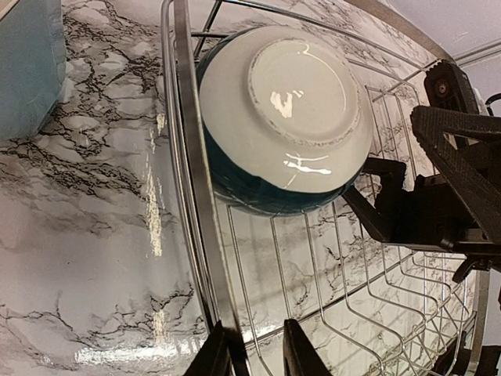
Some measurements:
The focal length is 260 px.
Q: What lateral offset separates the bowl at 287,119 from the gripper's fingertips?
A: 0.5 inches right
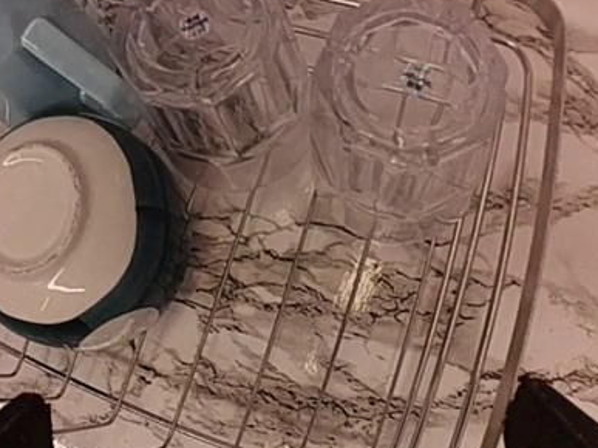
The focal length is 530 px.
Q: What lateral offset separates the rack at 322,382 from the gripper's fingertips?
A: 1.0 inches right
